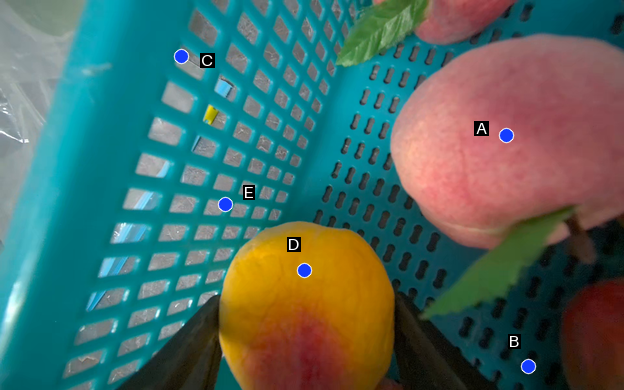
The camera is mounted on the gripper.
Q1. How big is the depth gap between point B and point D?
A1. 25 millimetres.

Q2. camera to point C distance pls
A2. 68 millimetres.

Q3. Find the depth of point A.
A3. 55 millimetres.

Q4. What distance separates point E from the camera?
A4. 98 millimetres.

